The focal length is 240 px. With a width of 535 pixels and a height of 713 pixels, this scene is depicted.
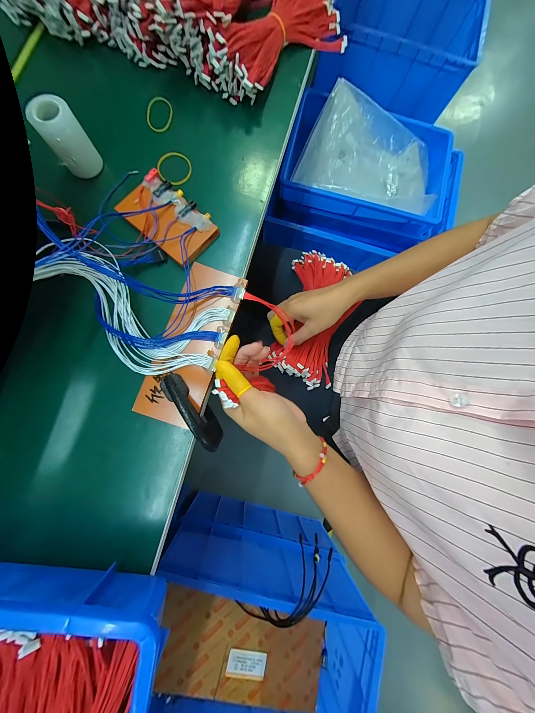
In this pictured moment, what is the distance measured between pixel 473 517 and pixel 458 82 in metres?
1.329

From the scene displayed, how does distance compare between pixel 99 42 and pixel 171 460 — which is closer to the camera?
pixel 171 460

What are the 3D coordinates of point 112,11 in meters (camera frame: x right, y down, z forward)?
(-0.210, -0.467, 0.328)

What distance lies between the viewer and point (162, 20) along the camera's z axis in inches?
12.13

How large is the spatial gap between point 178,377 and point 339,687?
853 mm

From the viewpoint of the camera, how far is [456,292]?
23.9 cm

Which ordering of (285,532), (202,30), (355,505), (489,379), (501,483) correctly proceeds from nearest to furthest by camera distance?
1. (501,483)
2. (489,379)
3. (355,505)
4. (202,30)
5. (285,532)

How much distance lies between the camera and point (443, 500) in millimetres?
196

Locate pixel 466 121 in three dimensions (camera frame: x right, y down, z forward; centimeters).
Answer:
(107.5, -127.1, 130.5)

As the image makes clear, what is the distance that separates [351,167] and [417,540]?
0.817 meters

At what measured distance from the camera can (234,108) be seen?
36.1cm

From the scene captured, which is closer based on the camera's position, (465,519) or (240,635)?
(465,519)

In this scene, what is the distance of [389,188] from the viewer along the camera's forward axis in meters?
0.691

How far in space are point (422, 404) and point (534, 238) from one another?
6.40 inches

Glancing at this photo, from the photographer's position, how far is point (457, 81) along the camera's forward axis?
2.681 ft

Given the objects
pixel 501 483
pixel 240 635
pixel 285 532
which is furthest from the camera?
pixel 285 532

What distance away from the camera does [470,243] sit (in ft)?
1.097

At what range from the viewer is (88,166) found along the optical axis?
1.043 feet

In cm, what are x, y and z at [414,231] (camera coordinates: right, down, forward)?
(40.8, -34.7, 67.2)

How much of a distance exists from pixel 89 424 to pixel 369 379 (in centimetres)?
34.6

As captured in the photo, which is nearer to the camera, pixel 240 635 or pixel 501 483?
pixel 501 483

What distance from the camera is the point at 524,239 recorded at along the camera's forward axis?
0.206m

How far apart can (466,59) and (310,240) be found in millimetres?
799
